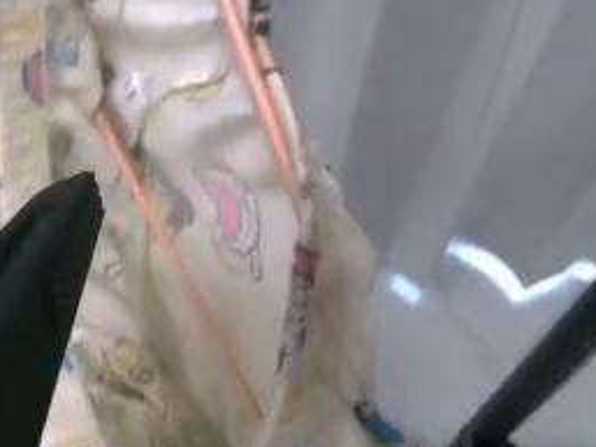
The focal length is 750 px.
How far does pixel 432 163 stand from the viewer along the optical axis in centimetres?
107.7

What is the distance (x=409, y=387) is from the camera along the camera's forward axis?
4.025ft

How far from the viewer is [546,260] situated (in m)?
1.265

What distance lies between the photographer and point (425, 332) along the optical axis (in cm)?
128.7

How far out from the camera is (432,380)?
48.86 inches

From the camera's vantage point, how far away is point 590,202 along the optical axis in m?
1.130

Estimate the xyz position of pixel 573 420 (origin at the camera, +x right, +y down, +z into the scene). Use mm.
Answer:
(460, 328, 1230)

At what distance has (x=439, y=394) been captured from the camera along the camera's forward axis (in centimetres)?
122.7

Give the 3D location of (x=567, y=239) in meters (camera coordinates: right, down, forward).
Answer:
(0.444, 0.027, 1.217)

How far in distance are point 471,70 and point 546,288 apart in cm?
55.7

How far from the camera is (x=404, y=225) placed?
120.4 cm

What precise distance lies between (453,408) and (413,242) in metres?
0.279

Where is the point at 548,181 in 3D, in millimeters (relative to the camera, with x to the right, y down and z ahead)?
(371, -62, 1092)

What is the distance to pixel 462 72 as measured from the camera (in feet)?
3.069
